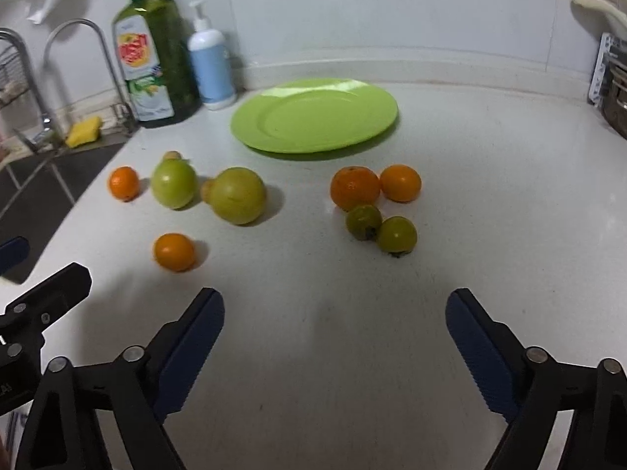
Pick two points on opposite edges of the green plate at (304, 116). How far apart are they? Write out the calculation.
Physical size ≈ 22.0 cm
Edges: (231, 124), (397, 106)
Size in pixels = √((397 - 231)² + (124 - 106)²) = 167 px
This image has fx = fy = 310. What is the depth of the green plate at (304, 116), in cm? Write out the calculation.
Depth = focal length × physical size / size in pixels = 310 × 22.0 / 167 = 40.8 cm
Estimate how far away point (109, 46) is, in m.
0.453
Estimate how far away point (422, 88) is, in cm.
48.3
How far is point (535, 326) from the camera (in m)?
0.171
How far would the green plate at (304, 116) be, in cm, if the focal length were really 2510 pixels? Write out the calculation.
Depth = focal length × physical size / size in pixels = 2510 × 22.0 / 167 = 330.7 cm
